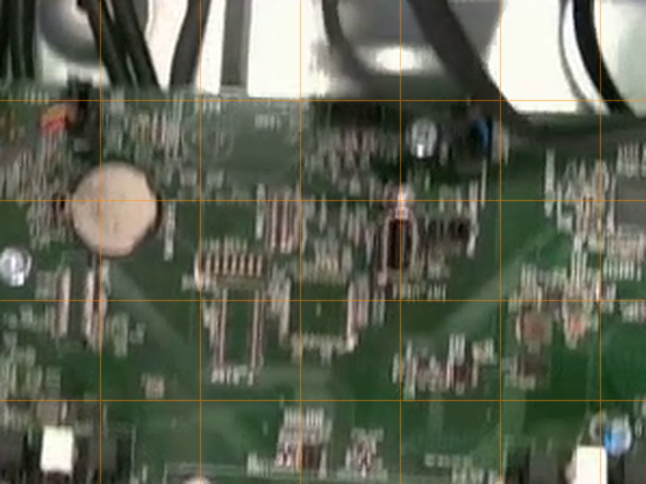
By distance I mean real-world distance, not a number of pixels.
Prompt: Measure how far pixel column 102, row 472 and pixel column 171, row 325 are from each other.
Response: Taking depth into account, pixel column 102, row 472 and pixel column 171, row 325 are 3.8cm apart.

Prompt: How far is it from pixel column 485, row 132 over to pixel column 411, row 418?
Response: Measured point to point, pixel column 485, row 132 and pixel column 411, row 418 are 6.7cm apart.

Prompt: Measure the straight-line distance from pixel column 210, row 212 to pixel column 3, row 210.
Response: The distance of pixel column 210, row 212 from pixel column 3, row 210 is about 4.9cm.

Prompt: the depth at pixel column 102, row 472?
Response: The distance between the lens and pixel column 102, row 472 is 18.0cm.

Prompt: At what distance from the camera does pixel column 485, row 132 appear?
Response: The estimated depth of pixel column 485, row 132 from the camera is 18.8cm.

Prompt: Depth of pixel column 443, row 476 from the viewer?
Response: The distance between the camera and pixel column 443, row 476 comes out to 19.9cm.

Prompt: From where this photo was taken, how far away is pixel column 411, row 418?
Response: From where the picture was taken, pixel column 411, row 418 is about 20.0cm away.

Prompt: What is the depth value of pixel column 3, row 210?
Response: The scene depth at pixel column 3, row 210 is 20.0cm.

